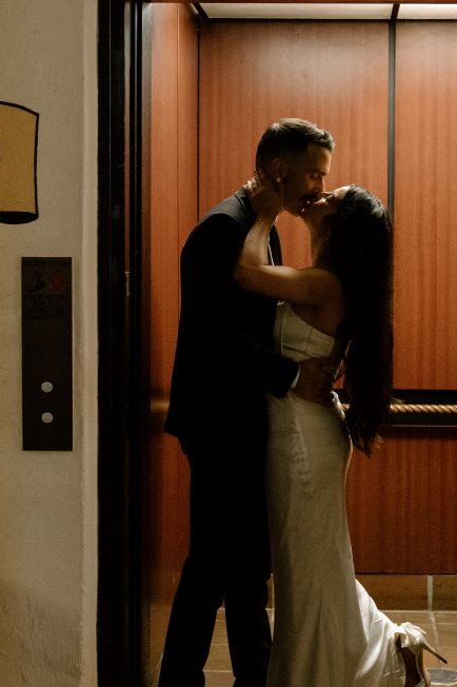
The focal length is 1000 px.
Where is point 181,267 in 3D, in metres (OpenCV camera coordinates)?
(-0.14, -0.24, 3.13)

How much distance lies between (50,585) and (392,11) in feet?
9.50

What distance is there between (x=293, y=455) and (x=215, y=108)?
2.14 metres

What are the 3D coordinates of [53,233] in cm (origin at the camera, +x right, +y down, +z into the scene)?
(-47, -30, 271)

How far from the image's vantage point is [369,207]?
3.05 meters

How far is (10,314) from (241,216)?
2.75ft

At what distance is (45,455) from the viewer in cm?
276

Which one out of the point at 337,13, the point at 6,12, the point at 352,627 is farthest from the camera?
the point at 337,13

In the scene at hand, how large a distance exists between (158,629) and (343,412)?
936 mm

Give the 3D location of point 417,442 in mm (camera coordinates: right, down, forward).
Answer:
(878, 456, 4646)

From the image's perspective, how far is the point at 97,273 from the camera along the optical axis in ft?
8.96

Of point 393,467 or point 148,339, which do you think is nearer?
point 148,339

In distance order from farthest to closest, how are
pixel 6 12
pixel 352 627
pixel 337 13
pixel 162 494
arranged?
1. pixel 337 13
2. pixel 162 494
3. pixel 352 627
4. pixel 6 12

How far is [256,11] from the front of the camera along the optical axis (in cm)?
453

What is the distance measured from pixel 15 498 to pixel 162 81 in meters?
1.65

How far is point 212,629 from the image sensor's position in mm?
3228

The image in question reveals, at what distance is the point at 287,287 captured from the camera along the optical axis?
122 inches

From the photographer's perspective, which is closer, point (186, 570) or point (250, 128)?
point (186, 570)

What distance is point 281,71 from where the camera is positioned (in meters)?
4.66

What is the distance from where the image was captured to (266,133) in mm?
3237

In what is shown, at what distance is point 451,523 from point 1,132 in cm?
292

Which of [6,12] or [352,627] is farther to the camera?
[352,627]

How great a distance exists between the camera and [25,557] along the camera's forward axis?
280cm
